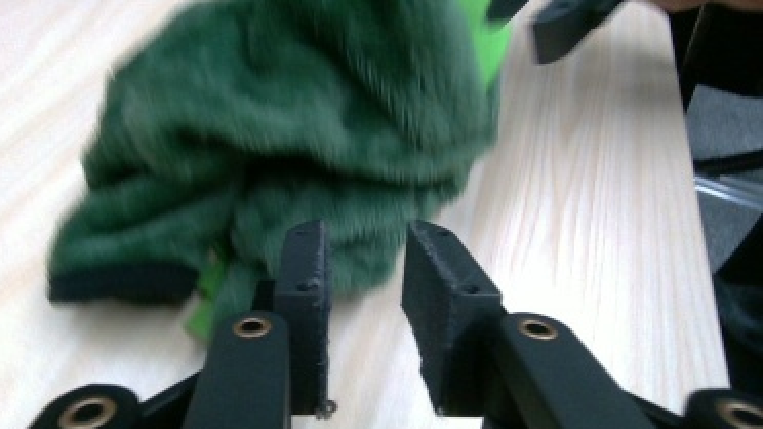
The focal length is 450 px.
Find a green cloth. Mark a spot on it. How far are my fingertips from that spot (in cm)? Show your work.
Where the fingertips would meet: at (366, 259), depth: about 11.4 cm
Green cloth: at (302, 103), depth: about 14.3 cm
Forward = object depth - fingertip depth = 14.3 - 11.4 = 2.9 cm
Right of the fingertips: about -1.8 cm
Down from the fingertips: about -4.8 cm
Distance = sqrt(forward^2 + right^2 + down^2) = sqrt(2.9^2 + (-1.8)^2 + (-4.8)^2) = 5.9 cm
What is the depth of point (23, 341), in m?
0.152
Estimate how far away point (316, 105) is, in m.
0.143
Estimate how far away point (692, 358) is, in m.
0.171
